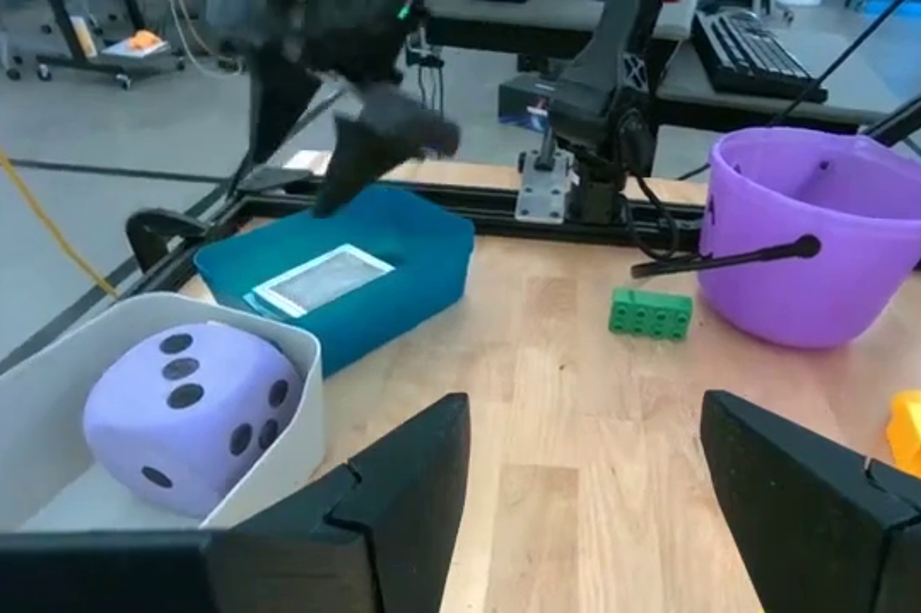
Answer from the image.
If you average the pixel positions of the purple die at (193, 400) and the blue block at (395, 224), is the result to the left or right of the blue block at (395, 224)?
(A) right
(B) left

B

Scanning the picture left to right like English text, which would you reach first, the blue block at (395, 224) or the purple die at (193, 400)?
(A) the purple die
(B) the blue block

A

